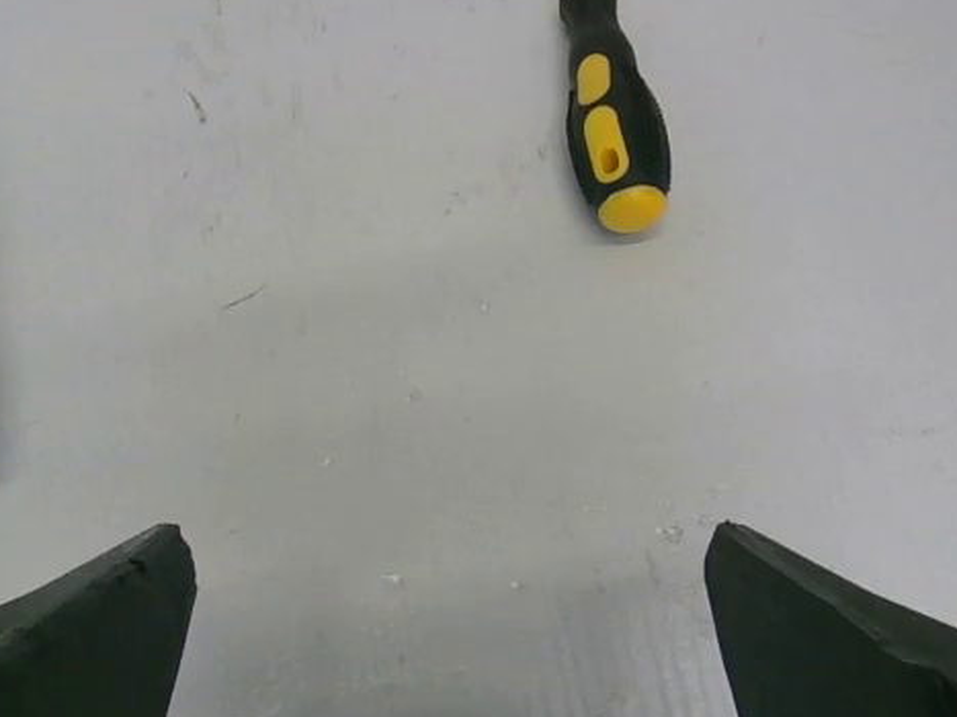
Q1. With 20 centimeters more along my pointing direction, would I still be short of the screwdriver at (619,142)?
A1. no

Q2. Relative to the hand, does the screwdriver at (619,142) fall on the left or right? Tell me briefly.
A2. To reach the screwdriver at (619,142), the hand has to go right.

